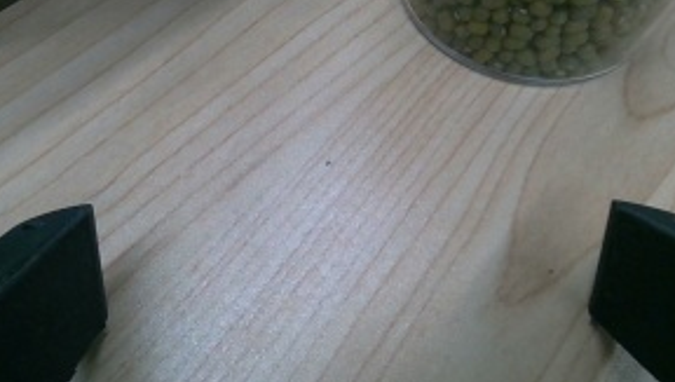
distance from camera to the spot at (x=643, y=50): 13.0 centimetres
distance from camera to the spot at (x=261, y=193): 10.2 centimetres
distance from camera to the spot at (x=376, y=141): 11.1 centimetres
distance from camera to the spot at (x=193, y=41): 12.0 centimetres
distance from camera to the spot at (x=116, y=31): 12.0 centimetres
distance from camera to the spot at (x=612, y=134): 11.7 centimetres
